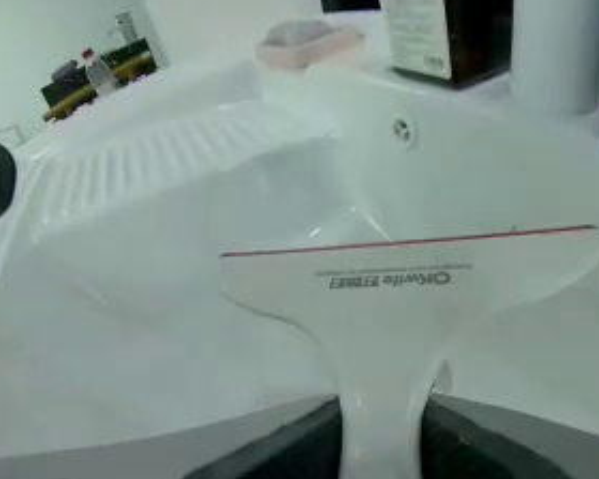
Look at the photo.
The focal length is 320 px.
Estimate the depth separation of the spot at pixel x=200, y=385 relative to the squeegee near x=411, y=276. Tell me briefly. Around 0.131 metres, I think.
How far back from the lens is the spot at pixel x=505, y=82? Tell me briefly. It's about 0.151 metres away.
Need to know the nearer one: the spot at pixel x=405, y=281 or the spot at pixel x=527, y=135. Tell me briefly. Pretty sure it's the spot at pixel x=405, y=281.
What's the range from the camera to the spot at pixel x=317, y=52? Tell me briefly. 0.294 metres or so.
